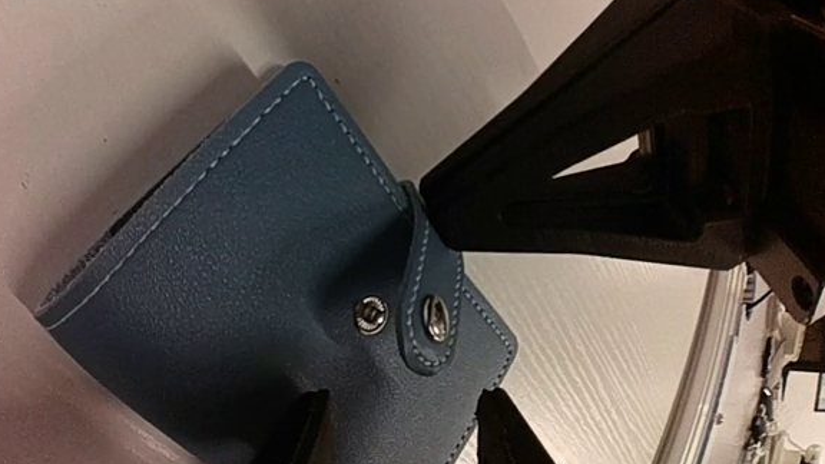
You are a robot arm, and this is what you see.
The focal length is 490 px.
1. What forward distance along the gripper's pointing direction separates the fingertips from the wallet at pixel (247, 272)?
It's 1.2 centimeters.
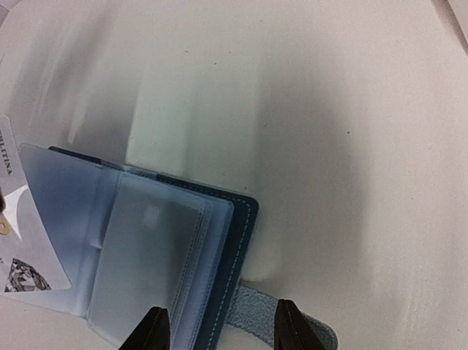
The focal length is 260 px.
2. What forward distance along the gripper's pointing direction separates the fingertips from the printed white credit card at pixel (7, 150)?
It's 1.7 centimeters.
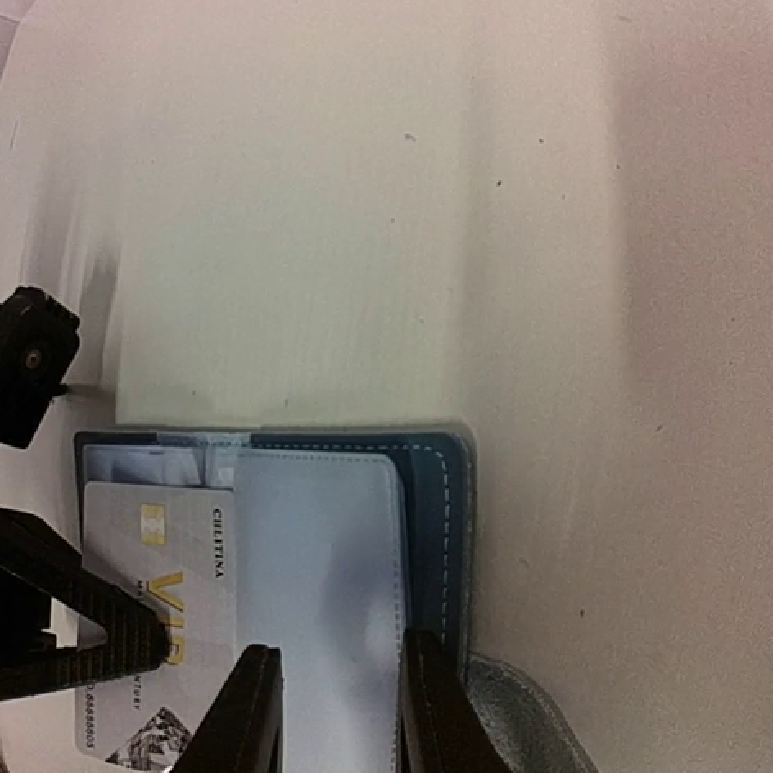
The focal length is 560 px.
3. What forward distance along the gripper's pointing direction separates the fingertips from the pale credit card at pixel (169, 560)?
It's 4.5 centimeters.
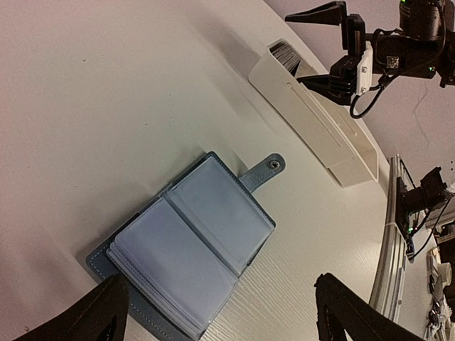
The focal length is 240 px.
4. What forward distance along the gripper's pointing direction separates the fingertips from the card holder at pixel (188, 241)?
It's 8.0 centimeters.
